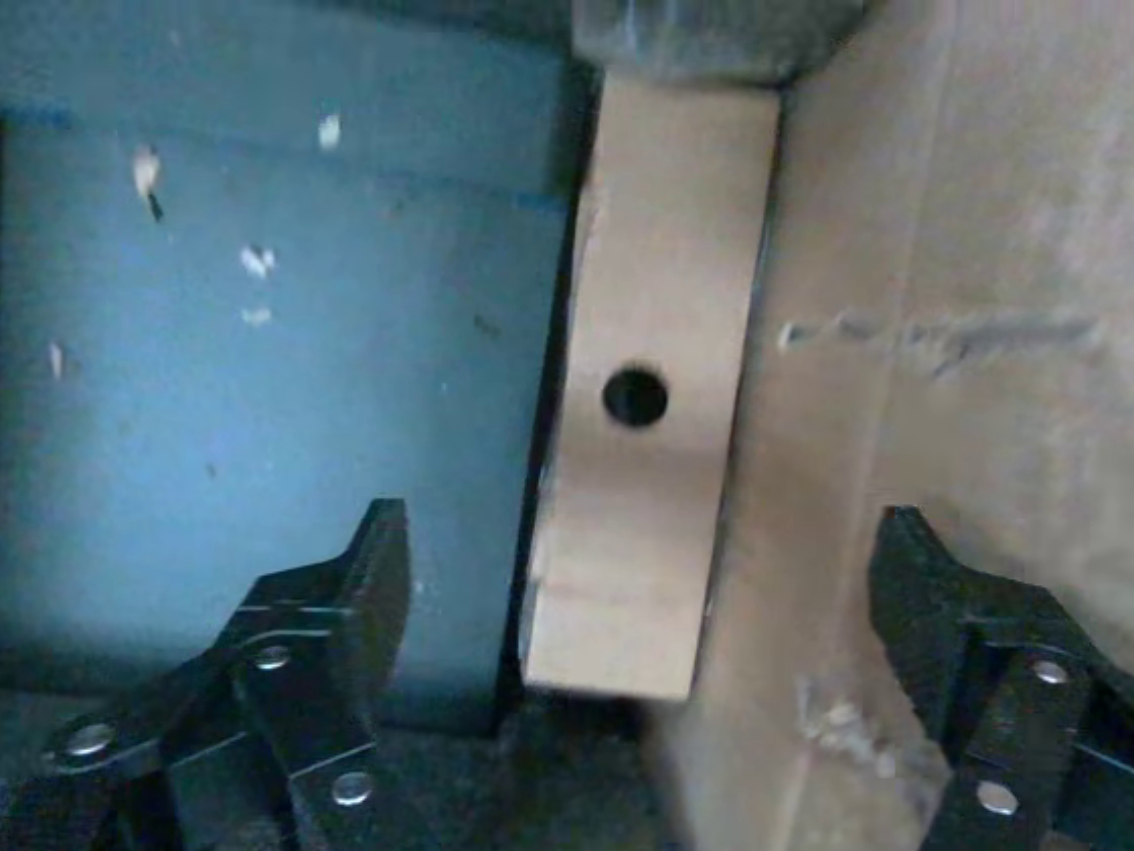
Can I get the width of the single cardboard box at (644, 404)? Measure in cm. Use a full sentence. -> The single cardboard box at (644, 404) measures 5 cm across.
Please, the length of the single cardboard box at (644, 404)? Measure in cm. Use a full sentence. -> In the real world, the longest dimension of the single cardboard box at (644, 404) is about 18 cm.
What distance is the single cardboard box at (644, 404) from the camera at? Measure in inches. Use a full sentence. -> Along the camera's viewing axis, the single cardboard box at (644, 404) is 10 in out.
